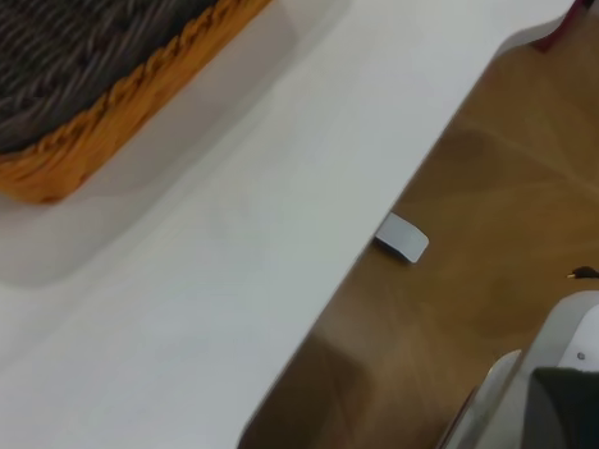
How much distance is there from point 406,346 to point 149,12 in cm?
106.7

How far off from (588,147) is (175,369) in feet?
4.54

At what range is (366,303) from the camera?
4.467ft

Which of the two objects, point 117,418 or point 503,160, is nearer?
point 117,418

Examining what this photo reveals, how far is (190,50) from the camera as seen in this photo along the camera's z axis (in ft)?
1.26

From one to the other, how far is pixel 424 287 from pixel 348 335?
0.554 feet

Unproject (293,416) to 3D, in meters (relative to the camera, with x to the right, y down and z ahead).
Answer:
(-0.009, 0.312, 1.261)

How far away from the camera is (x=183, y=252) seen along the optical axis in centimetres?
40.5

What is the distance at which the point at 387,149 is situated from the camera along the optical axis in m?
0.44

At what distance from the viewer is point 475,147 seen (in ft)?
5.09

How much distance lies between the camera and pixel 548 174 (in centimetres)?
154.7

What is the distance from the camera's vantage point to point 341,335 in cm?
133.2

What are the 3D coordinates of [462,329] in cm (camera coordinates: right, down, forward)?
(28.4, 18.3, 136.5)

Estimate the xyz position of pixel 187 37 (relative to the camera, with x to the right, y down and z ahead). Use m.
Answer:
(-0.053, -0.089, 0.377)

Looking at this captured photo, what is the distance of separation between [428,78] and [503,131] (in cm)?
117.3

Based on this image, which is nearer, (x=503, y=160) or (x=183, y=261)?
(x=183, y=261)

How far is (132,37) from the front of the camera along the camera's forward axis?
1.124ft

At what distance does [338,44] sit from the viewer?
464 millimetres

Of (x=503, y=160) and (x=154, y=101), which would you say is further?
(x=503, y=160)

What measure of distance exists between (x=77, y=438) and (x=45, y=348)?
4.7 cm

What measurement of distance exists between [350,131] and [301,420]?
897 millimetres
